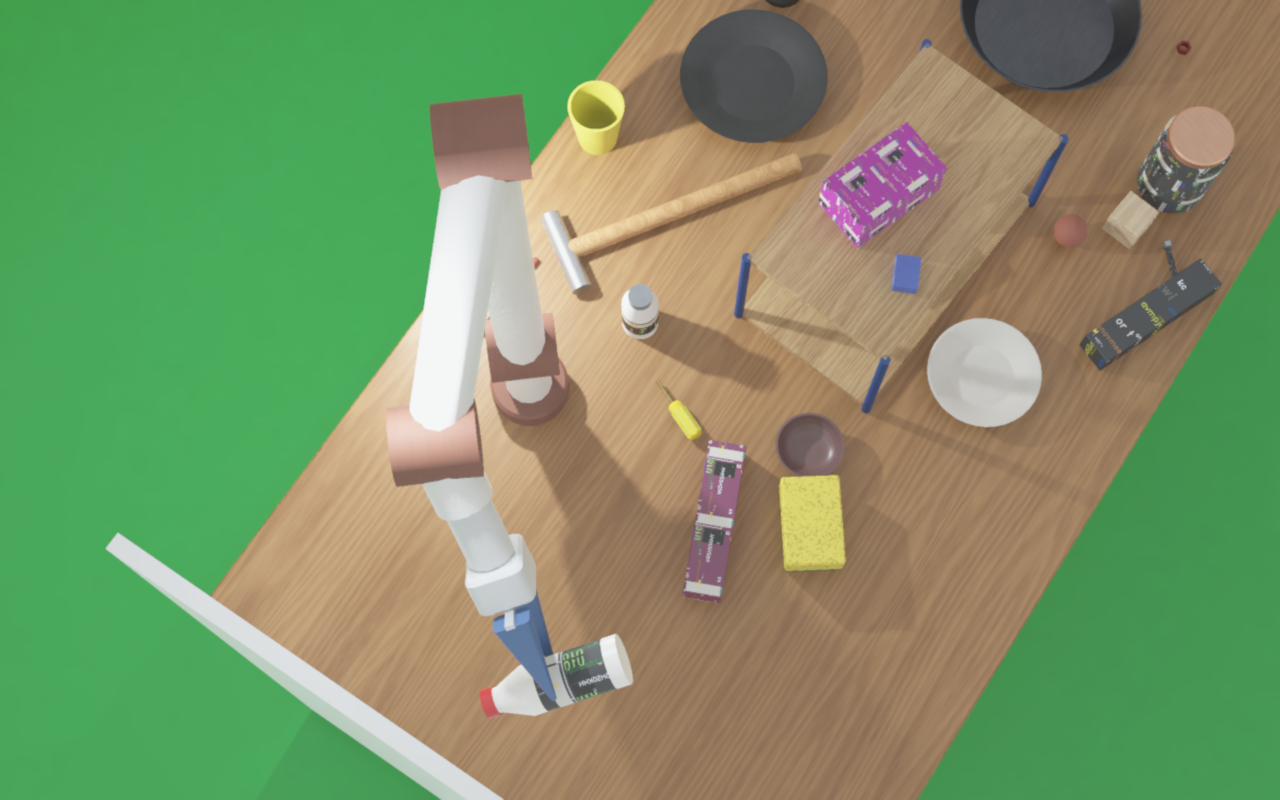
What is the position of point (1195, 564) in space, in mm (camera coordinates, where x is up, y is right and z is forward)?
(-281, 950, 3146)

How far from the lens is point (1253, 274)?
330.2 centimetres

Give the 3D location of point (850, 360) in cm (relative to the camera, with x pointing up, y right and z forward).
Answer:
(5.0, 26.5, 231.7)

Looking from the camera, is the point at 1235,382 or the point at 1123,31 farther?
the point at 1235,382

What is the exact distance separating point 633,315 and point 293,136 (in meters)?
1.338

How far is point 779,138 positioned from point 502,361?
0.524m

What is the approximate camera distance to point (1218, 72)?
2446 millimetres

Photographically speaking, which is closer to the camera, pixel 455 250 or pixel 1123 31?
pixel 455 250

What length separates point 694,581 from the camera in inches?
86.81

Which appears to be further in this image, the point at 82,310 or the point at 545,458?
the point at 82,310

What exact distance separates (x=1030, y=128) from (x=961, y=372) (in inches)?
12.51

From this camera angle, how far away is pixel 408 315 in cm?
328.2

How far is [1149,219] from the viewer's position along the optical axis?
233.5 centimetres

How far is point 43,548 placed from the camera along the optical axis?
315.8cm

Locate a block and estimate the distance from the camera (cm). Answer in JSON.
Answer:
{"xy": [906, 274], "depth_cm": 213.6}

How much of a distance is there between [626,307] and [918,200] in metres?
0.380

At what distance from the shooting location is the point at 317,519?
2.268 metres

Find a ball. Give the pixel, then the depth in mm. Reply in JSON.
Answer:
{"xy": [1071, 230], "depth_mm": 2335}

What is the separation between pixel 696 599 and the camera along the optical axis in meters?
2.236
